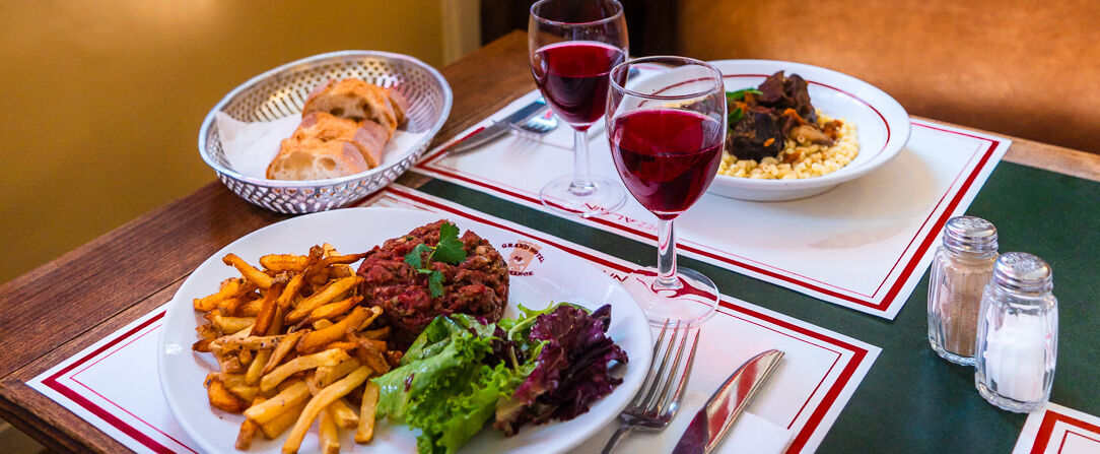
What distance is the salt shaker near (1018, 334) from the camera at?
62.2 centimetres.
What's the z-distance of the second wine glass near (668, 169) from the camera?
67.2 centimetres.
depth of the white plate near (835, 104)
92.0 centimetres.
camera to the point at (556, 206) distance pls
84.4 centimetres.
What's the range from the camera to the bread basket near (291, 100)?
99.8 centimetres.
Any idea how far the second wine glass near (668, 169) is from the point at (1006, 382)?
21.8 centimetres.
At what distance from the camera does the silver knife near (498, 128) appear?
95.9 centimetres.
